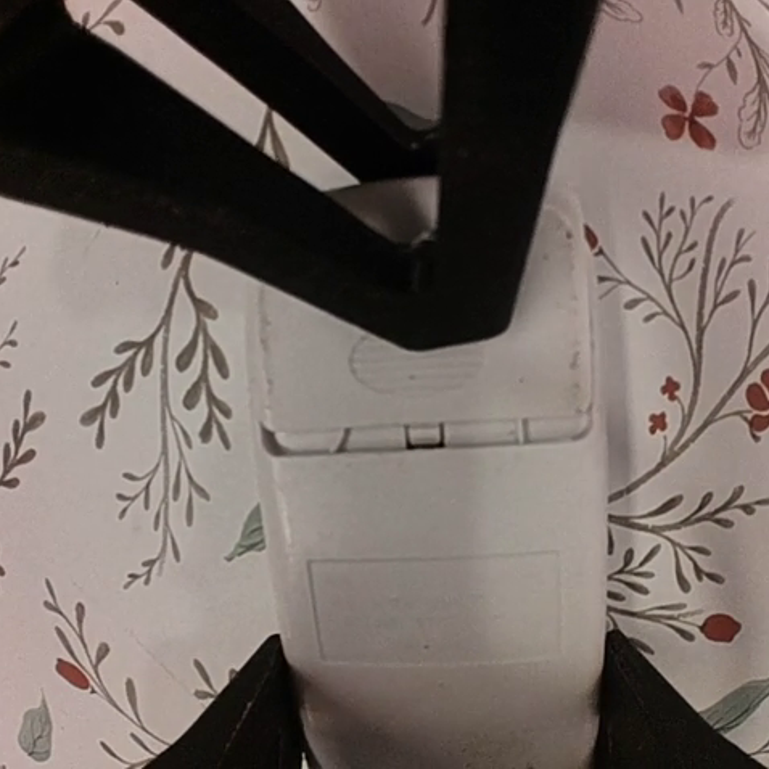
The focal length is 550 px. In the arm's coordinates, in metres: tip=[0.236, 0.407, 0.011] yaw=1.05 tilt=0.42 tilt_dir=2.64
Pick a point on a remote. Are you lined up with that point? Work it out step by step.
Remote: pixel (438, 528)
Going straight down, the gripper lands at: (446, 663)
Error right in the picture ~ 0.000 m
Error up in the picture ~ 0.031 m
Picture right, in the arm's axes = (cos(yaw), sin(yaw)) = (cos(1.05), sin(1.05)) = (0.498, 0.867)
Picture up, in the arm's axes = (-sin(yaw), cos(yaw)) = (-0.867, 0.498)
Move = error right * picture right + error up * picture up = 0.000 * (0.498, 0.867) + 0.031 * (-0.867, 0.498) = (-0.027, 0.015) m
Target = tip + move = (0.236, 0.407) + (-0.027, 0.015) = (0.209, 0.422) m
Length of the move = sqrt((-0.027)**2 + 0.015**2) = 0.031 m
Lined up (within 0.02 m)? 0.031 >= 0.02, so no
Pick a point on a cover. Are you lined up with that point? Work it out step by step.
Cover: pixel (542, 343)
Going straight down, the gripper lands at: (446, 663)
Error right in the picture ~ 0.015 m
Error up in the picture ~ 0.057 m
Picture right, in the arm's axes = (cos(yaw), sin(yaw)) = (cos(1.05), sin(1.05)) = (0.498, 0.867)
Picture up, in the arm's axes = (-sin(yaw), cos(yaw)) = (-0.867, 0.498)
Move = error right * picture right + error up * picture up = 0.015 * (0.498, 0.867) + 0.057 * (-0.867, 0.498) = (-0.042, 0.041) m
Target = tip + move = (0.236, 0.407) + (-0.042, 0.041) = (0.194, 0.448) m
Length of the move = sqrt((-0.042)**2 + 0.041**2) = 0.059 m
Lined up (within 0.02 m)? 0.059 >= 0.02, so no
